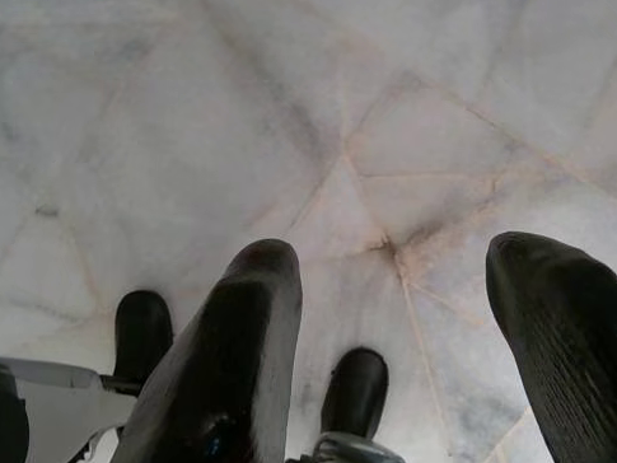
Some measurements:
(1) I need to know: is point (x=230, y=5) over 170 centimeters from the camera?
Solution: no
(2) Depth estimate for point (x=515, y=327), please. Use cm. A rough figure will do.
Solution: about 9 centimeters
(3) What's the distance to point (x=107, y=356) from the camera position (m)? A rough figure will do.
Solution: about 0.69 meters
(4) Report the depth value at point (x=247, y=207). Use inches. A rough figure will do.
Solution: about 27 inches
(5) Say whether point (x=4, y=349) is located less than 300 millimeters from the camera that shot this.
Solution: no
